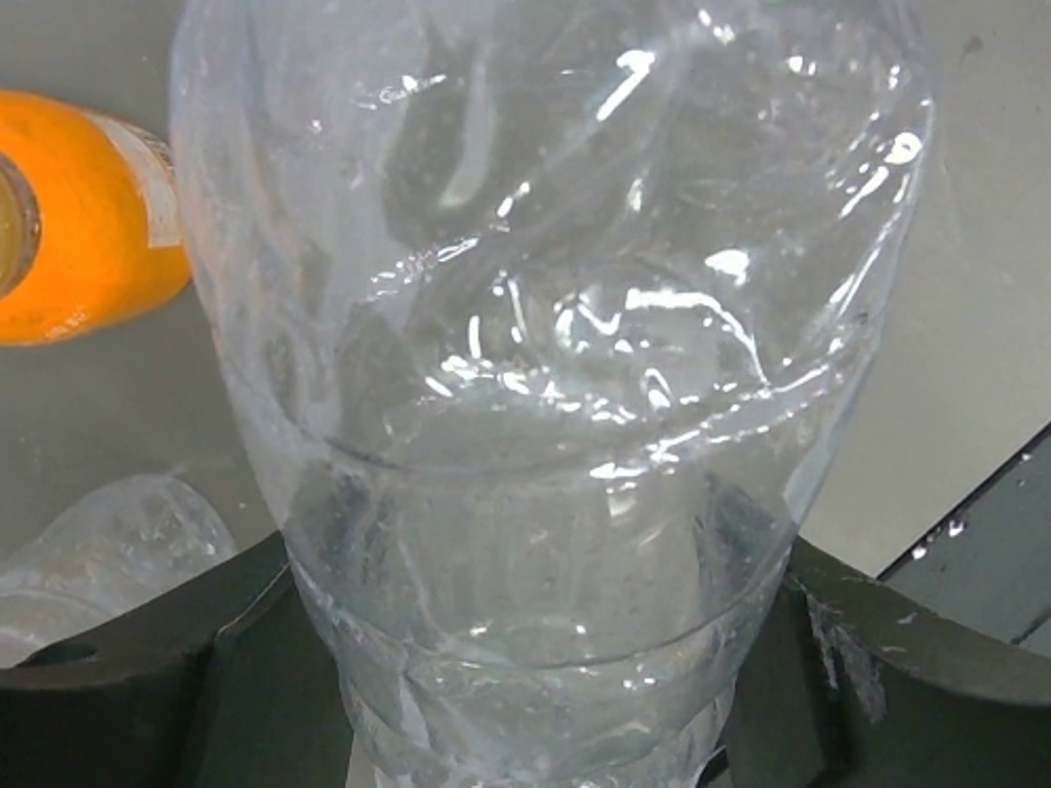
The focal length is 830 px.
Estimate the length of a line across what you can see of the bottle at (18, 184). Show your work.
True size ≈ 6.0 cm
Opposite edges: (18, 93), (18, 344)
Apparent size = 344 - 93 = 251 px
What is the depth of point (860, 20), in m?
0.28
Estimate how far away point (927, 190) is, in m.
0.30
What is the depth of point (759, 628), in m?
0.11
